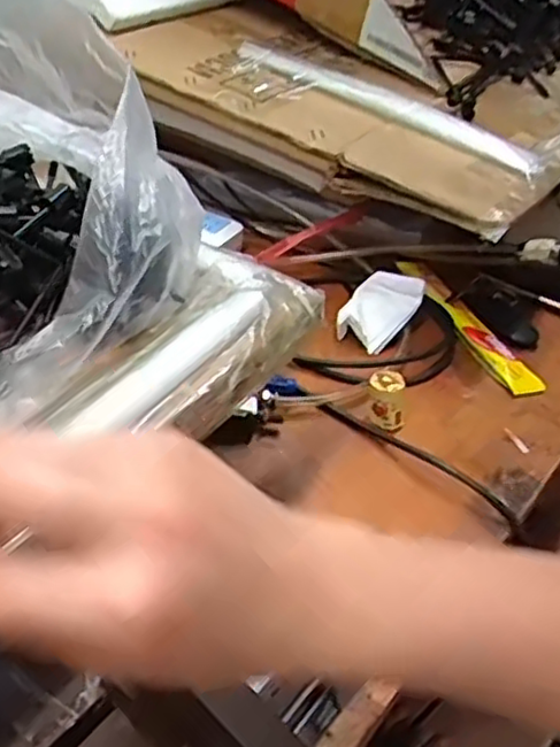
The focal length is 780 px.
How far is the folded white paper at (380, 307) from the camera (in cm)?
68.8
